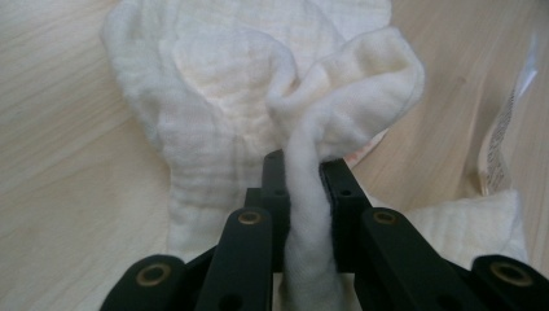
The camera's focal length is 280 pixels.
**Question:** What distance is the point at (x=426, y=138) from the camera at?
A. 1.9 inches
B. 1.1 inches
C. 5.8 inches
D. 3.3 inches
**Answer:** C.

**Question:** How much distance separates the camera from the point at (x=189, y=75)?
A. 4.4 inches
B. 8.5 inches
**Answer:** A.

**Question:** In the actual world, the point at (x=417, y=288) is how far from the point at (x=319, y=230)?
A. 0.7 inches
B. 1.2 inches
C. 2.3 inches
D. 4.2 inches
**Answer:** B.

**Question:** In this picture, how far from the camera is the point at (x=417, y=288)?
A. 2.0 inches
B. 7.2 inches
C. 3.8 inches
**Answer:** A.

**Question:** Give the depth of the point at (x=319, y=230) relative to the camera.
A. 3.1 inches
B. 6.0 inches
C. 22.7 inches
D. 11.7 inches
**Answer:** A.

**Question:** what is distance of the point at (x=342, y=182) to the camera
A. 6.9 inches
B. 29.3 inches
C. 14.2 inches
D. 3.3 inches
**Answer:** D.

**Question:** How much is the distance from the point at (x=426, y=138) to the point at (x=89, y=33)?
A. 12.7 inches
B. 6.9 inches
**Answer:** B.

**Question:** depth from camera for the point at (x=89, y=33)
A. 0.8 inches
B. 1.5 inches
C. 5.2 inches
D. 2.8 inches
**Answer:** C.

